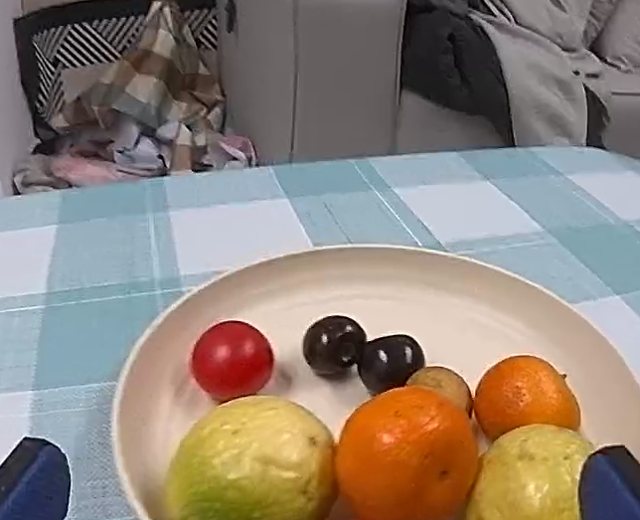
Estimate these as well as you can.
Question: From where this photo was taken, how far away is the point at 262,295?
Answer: About 27.3 cm

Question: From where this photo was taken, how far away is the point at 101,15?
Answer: About 137.0 cm

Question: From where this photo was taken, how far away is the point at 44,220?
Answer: About 35.9 cm

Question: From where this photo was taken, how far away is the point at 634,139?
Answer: About 114.9 cm

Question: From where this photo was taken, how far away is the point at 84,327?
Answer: About 27.3 cm

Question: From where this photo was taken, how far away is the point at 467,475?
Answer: About 15.7 cm

